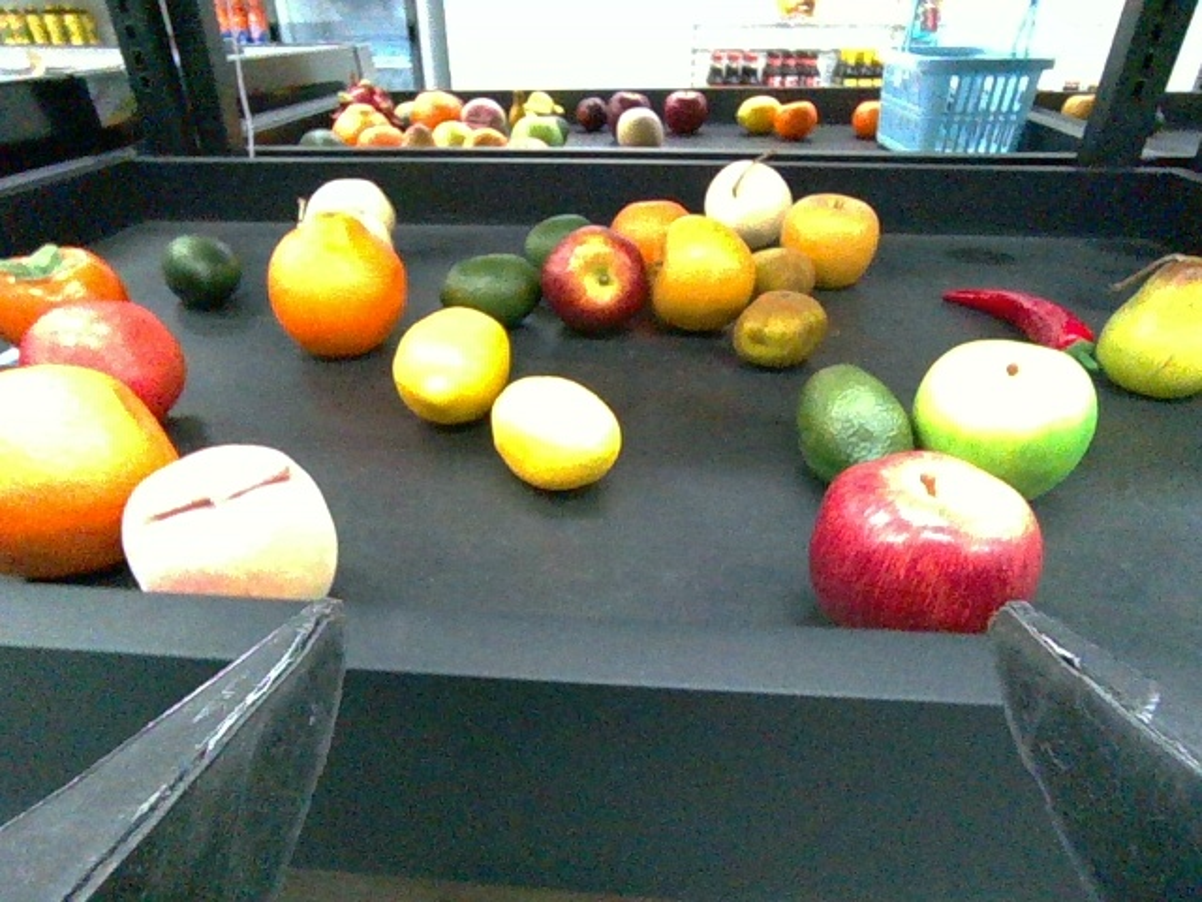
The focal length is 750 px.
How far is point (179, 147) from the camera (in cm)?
96.2
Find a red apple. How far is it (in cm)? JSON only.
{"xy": [924, 538], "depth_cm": 25.4}
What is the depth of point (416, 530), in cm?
37.8
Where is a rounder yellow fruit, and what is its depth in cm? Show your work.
Position in the image: (453, 363)
Opposite edges: (393, 366), (509, 366)
Size in pixels = 509 - 393 = 116 px
Real size ≈ 7.1 cm
Distance from the camera = focal length * real size / size in pixels = 750 * 7.1 / 116 = 45.9 cm
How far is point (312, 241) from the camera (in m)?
0.524
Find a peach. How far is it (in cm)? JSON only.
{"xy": [231, 525], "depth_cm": 27.3}
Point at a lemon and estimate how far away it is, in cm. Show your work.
Position in the image: (558, 429)
Opposite edges: (493, 434), (622, 434)
Size in pixels = 622 - 493 = 129 px
Real size ≈ 7.0 cm
Distance from the camera = focal length * real size / size in pixels = 750 * 7.0 / 129 = 40.7 cm
